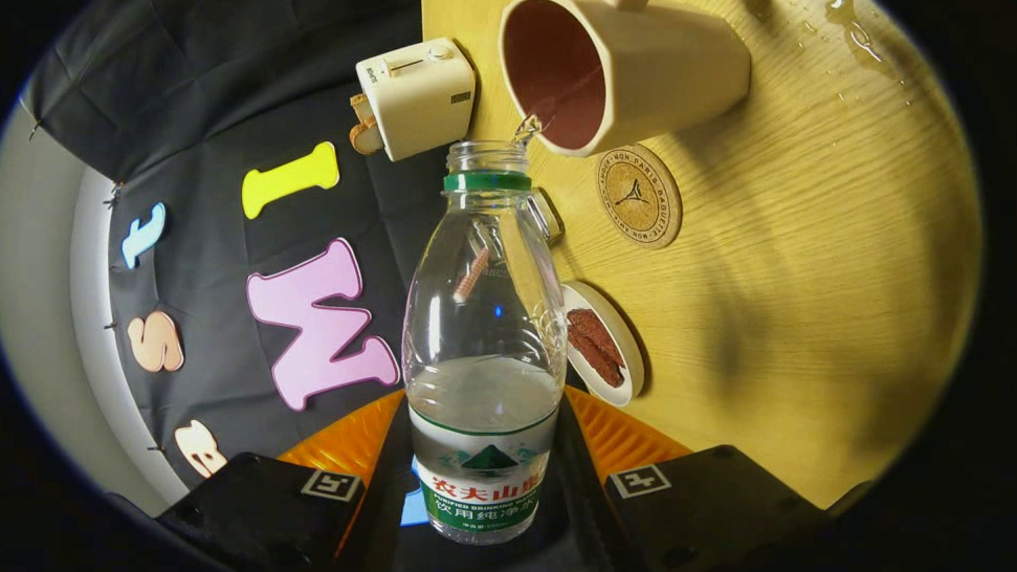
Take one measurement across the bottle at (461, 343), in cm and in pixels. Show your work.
Real size ~ 5.5 cm
Endpoints: (402, 343), (566, 343)
Size in pixels = 566 - 402 = 164 px
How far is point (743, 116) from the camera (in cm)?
14.4
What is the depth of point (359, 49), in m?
0.821
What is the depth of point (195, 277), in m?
0.675
